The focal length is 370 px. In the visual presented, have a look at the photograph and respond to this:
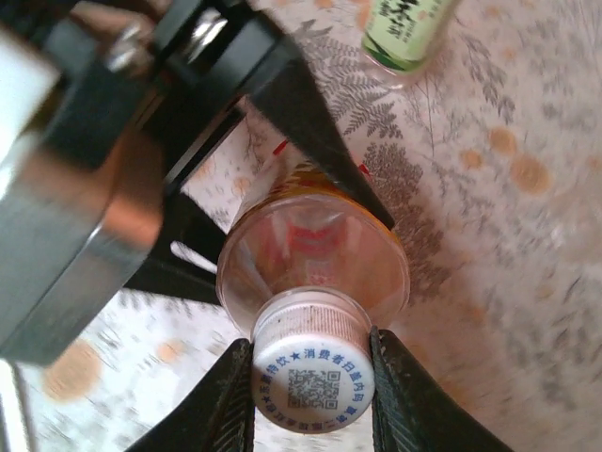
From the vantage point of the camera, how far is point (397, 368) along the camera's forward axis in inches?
2.89

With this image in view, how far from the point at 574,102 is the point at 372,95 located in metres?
0.203

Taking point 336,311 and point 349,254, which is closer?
point 336,311

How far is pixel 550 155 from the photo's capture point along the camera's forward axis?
0.338 metres

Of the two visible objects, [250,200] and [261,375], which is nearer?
[261,375]

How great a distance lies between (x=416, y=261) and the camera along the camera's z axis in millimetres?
297

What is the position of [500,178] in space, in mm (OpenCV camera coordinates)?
(178, -46, 327)

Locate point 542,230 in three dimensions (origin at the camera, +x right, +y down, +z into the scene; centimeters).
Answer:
(20.7, 0.1, 31.4)

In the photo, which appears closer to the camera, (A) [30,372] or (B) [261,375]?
(B) [261,375]

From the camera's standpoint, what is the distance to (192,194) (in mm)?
301

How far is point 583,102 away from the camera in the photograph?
35.9cm

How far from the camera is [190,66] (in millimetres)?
102

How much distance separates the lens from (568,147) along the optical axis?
0.342 m

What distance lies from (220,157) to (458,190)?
0.208 meters

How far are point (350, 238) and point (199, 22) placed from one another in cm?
7.6

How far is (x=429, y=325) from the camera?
0.925 feet

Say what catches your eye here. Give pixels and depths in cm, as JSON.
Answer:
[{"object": "amber bottle", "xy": [310, 254], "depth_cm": 11.3}]

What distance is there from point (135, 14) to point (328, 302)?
102 mm
